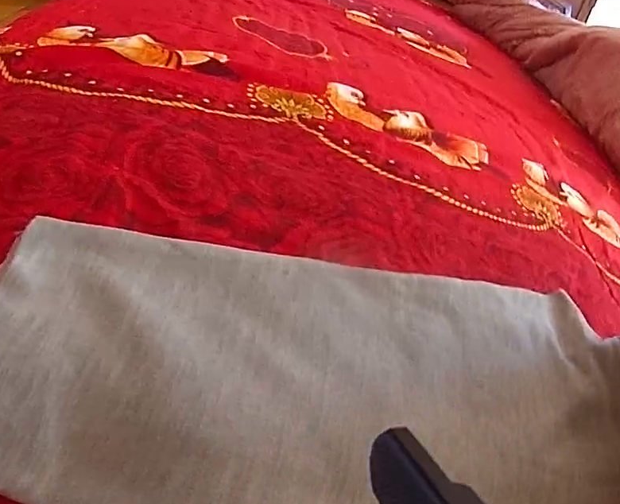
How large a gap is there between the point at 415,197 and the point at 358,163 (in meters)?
0.05

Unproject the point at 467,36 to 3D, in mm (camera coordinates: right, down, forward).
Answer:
(531, -658, 1368)

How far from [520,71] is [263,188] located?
1.27 metres

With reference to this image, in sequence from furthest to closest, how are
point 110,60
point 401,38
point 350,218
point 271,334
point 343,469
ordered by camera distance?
point 401,38 > point 110,60 > point 350,218 > point 271,334 > point 343,469

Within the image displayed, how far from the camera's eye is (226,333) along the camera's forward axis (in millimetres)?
214

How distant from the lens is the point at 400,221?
13.59 inches

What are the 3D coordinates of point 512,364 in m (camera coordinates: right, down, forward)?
(0.128, 0.064, 0.278)

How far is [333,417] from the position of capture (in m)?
0.20

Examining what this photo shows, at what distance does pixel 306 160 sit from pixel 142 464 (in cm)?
26.0

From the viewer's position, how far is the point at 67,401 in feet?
0.54

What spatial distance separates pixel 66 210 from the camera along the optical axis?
9.31 inches

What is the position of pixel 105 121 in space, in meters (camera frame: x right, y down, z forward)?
(-0.139, -0.095, 0.313)

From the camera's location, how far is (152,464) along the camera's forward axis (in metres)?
0.16

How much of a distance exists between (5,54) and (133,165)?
21.3 cm

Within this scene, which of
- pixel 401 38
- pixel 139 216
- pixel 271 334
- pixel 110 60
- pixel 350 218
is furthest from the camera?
pixel 401 38

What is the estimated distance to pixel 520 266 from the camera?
0.37 metres

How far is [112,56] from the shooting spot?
393mm

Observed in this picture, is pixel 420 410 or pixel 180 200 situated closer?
pixel 420 410

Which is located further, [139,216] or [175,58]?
[175,58]

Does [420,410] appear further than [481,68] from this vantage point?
No

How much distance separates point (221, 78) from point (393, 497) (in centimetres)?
40.9

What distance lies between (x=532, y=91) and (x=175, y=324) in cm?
118.2

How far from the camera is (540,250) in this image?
41.7 centimetres
